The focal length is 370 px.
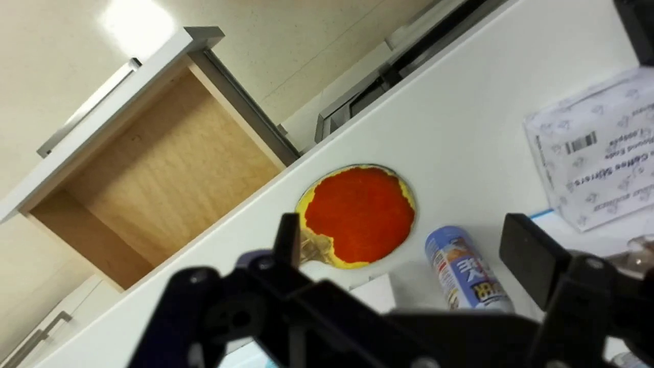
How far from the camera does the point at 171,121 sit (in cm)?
63.3

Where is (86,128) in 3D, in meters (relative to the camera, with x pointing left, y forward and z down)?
(0.334, 0.513, -0.078)

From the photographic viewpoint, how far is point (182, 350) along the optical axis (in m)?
0.08

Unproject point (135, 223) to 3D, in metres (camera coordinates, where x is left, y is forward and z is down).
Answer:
(0.374, 0.718, 0.072)

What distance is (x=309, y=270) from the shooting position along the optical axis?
583 millimetres

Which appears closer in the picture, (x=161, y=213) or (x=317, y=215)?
(x=317, y=215)

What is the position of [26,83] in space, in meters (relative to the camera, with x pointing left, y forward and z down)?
(1.094, 1.352, -0.369)

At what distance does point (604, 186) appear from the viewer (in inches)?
17.85

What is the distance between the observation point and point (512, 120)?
480 mm

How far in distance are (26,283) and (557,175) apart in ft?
7.38

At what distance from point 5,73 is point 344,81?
1214mm

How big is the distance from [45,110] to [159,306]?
166.2 cm

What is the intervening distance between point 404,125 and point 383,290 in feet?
0.74

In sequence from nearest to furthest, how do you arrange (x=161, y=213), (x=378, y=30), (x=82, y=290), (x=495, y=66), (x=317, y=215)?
(x=495, y=66)
(x=317, y=215)
(x=161, y=213)
(x=378, y=30)
(x=82, y=290)

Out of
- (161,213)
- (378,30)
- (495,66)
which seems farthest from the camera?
(378,30)

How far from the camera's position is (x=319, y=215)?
0.53 m

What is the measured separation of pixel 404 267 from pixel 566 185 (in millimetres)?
245

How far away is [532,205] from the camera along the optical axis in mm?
531

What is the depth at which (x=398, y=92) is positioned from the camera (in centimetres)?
46.6

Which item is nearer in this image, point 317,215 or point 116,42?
point 317,215

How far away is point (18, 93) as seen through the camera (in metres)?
1.37

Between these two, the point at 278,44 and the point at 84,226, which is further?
the point at 278,44

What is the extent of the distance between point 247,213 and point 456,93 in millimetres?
316
